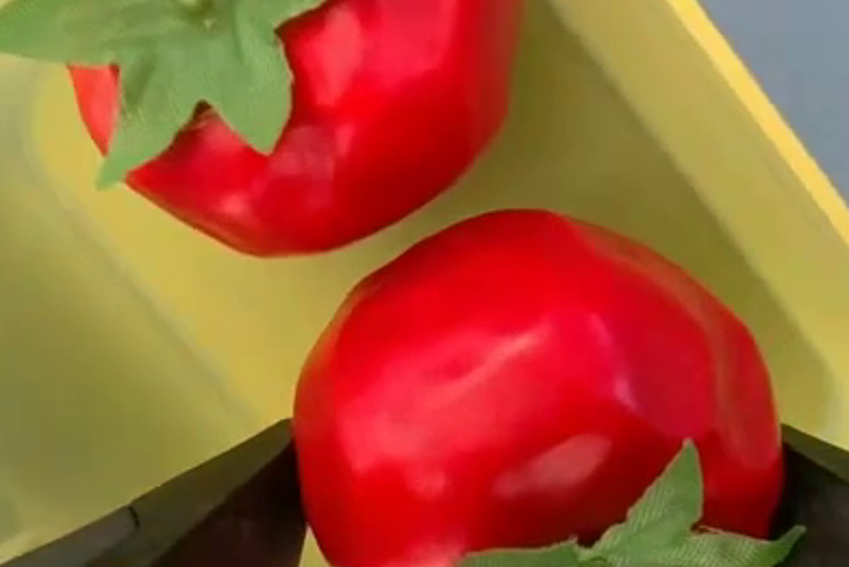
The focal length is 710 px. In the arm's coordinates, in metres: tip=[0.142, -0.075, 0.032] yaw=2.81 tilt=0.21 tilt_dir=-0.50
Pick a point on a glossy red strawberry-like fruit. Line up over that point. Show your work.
Glossy red strawberry-like fruit: at (537, 442)
Where the gripper would land: (509, 452)
Gap right in the image ≈ 0.006 m
Gap up in the image ≈ 0.018 m
Image right, in the arm's axes = (cos(yaw), sin(yaw)) = (cos(2.81), sin(2.81)) = (-0.946, 0.326)
Image up, in the arm's axes = (-sin(yaw), cos(yaw)) = (-0.326, -0.946)
Move = gap right × image right + gap up × image up = 0.006 × (-0.946, 0.326) + 0.018 × (-0.326, -0.946) = (-0.012, -0.015) m
Goal = tip + move = (0.142, -0.075) + (-0.012, -0.015) = (0.130, -0.090) m
Length of the move = √((-0.012)² + (-0.015)²) = 0.019 m
Lined up to begin with (within 0.02 m)? 0.019 < 0.02, so yes
